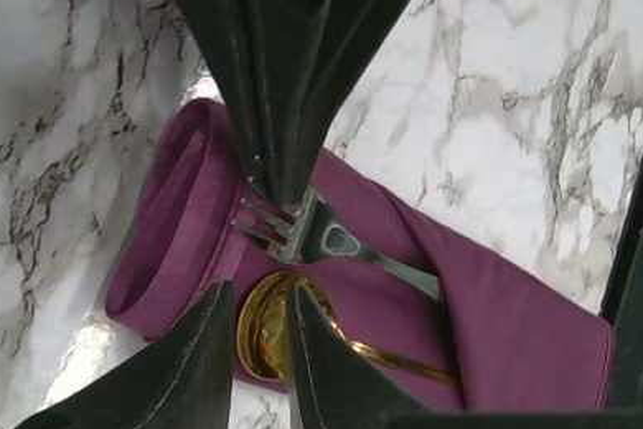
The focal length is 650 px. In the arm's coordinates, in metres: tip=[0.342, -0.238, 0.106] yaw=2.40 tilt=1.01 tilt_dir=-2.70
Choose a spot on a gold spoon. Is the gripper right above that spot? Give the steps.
Gold spoon: at (262, 344)
Spot straight below the gripper: (169, 286)
Error right in the picture ~ 0.037 m
Error up in the picture ~ -0.021 m
Picture right, in the arm's axes = (cos(yaw), sin(yaw)) = (cos(2.40), sin(2.40)) = (-0.737, 0.675)
Picture up, in the arm's axes = (-sin(yaw), cos(yaw)) = (-0.675, -0.737)
Move = error right * picture right + error up * picture up = 0.037 * (-0.737, 0.675) + (-0.021) * (-0.675, -0.737) = (-0.013, 0.040) m
Target = tip + move = (0.342, -0.238) + (-0.013, 0.040) = (0.329, -0.198) m
Length of the move = sqrt((-0.013)**2 + 0.040**2) = 0.042 m
Lined up (within 0.02 m)? 0.042 >= 0.02, so no
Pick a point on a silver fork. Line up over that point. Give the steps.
Silver fork: at (309, 235)
Spot straight below the gripper: (169, 286)
Error right in the picture ~ 0.047 m
Error up in the picture ~ 0.016 m
Picture right, in the arm's axes = (cos(yaw), sin(yaw)) = (cos(2.40), sin(2.40)) = (-0.737, 0.675)
Picture up, in the arm's axes = (-sin(yaw), cos(yaw)) = (-0.675, -0.737)
Move = error right * picture right + error up * picture up = 0.047 * (-0.737, 0.675) + 0.016 * (-0.675, -0.737) = (-0.045, 0.020) m
Target = tip + move = (0.342, -0.238) + (-0.045, 0.020) = (0.297, -0.218) m
Length of the move = sqrt((-0.045)**2 + 0.020**2) = 0.049 m
Lined up before moving (within 0.02 m)? 0.049 >= 0.02, so no
